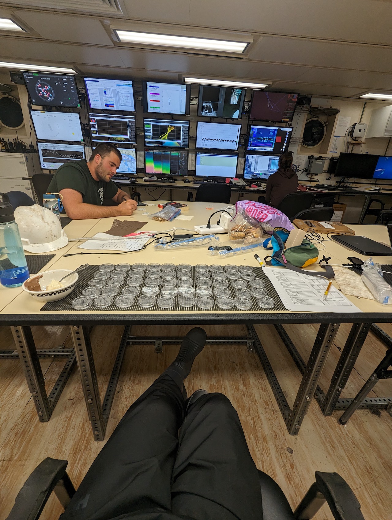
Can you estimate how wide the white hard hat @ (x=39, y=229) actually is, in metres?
Approx. 0.223 metres

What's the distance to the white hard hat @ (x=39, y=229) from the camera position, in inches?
Approx. 40.8 inches

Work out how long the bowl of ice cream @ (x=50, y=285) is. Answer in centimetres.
Approx. 15.5 centimetres

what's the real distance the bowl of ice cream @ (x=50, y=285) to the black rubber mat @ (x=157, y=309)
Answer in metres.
Approx. 0.309 metres

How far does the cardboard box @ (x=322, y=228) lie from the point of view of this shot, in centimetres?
Approx. 147.3 centimetres

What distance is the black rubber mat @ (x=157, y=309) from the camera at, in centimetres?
Approx. 77.4 centimetres

